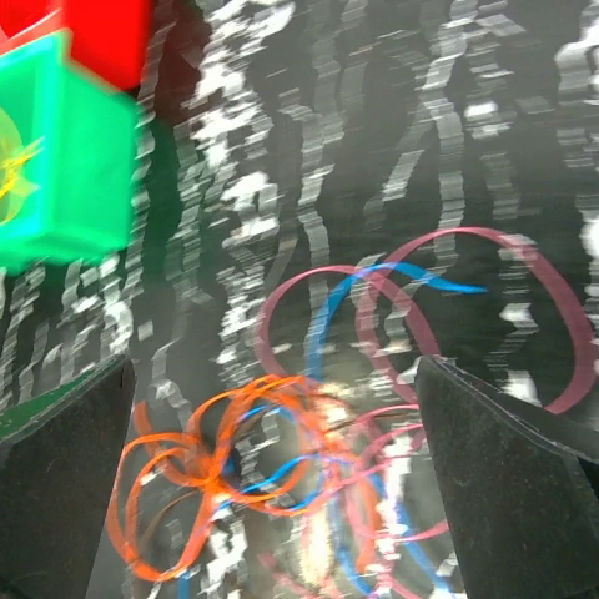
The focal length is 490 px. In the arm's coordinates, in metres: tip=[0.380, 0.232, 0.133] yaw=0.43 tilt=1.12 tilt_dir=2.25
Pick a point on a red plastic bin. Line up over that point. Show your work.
Red plastic bin: pixel (109, 30)
Spot straight below the gripper: (382, 380)
Gap right in the picture ≈ -0.163 m
Gap up in the picture ≈ 0.237 m
Picture right, in the arm's axes = (cos(yaw), sin(yaw)) = (cos(0.43), sin(0.43)) = (0.909, 0.417)
Picture up, in the arm's axes = (-sin(yaw), cos(yaw)) = (-0.417, 0.909)
Move = gap right · picture right + gap up · picture up = -0.163 · (0.909, 0.417) + 0.237 · (-0.417, 0.909) = (-0.247, 0.147) m
Goal = tip + move = (0.380, 0.232) + (-0.247, 0.147) = (0.133, 0.379) m
Length of the move = √((-0.247)² + 0.147²) = 0.287 m
Lined up already (within 0.02 m)? 0.287 ≥ 0.02, so no
